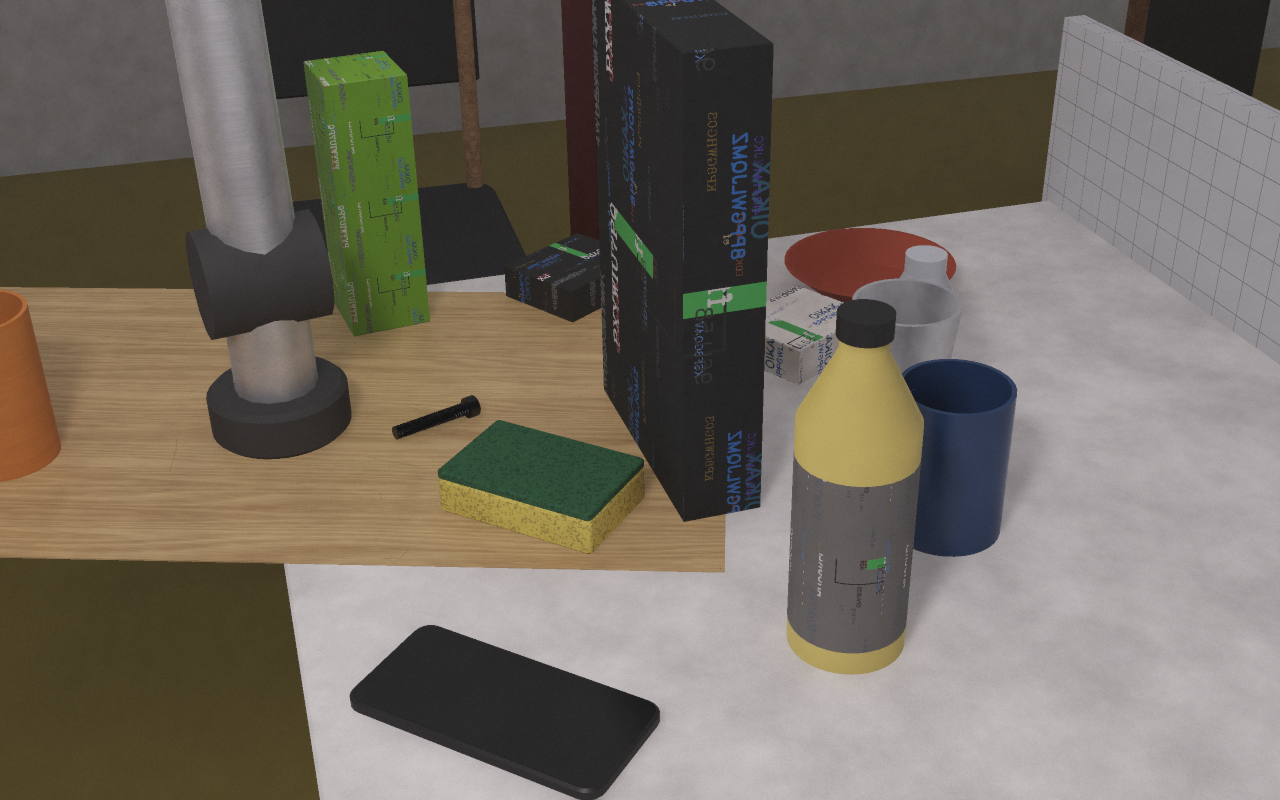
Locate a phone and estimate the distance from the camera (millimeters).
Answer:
(508, 711), 807 millimeters

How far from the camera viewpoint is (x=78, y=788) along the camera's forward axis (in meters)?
1.969

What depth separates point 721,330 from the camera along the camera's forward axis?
911mm

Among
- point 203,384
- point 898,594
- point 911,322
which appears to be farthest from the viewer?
point 203,384

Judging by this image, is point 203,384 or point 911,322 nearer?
point 911,322

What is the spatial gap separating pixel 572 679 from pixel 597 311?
468 millimetres

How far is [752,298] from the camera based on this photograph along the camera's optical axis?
35.71 inches

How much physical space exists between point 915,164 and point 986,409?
9.908 ft

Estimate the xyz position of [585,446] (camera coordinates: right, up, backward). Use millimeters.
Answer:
(-36, -31, -995)

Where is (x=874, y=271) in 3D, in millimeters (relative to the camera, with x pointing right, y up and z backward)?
(200, 110, -1291)

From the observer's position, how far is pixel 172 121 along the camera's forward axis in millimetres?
3936

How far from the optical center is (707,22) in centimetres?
86.9

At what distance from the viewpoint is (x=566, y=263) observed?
1.253 m

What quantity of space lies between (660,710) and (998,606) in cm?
21.9

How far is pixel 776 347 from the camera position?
44.38 inches

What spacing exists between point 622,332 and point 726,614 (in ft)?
0.785

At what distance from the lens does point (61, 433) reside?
1.082 m

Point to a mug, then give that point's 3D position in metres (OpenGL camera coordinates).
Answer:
(961, 454), at (0.191, -0.032, -0.900)
